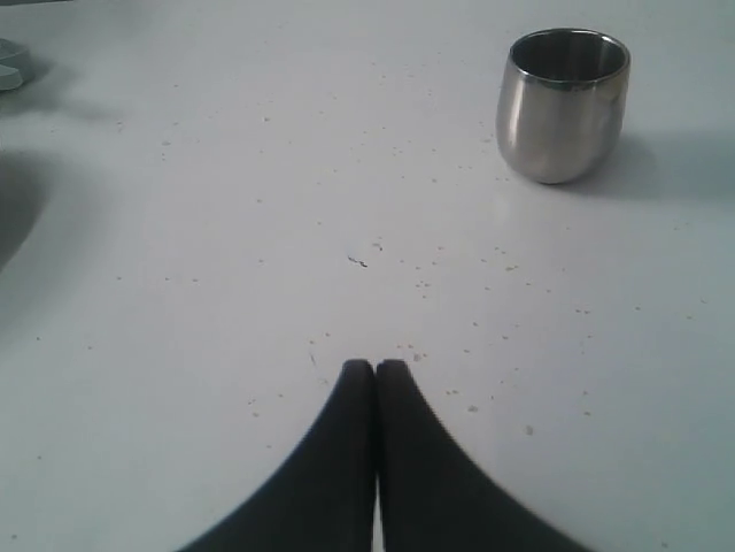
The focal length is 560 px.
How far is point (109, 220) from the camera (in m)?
0.374
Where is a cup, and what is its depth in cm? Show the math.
Location: (561, 104)
Endpoints: (548, 184), (574, 29)
Size in the image = √((574 − 548)² + (184 − 29)²) = 157 px
Physical size ≈ 9.6 cm
Distance = focal length × physical size / size in the image = 560 × 9.6 / 157 = 34.2 cm
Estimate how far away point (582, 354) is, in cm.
27.0
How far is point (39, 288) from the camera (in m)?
0.332
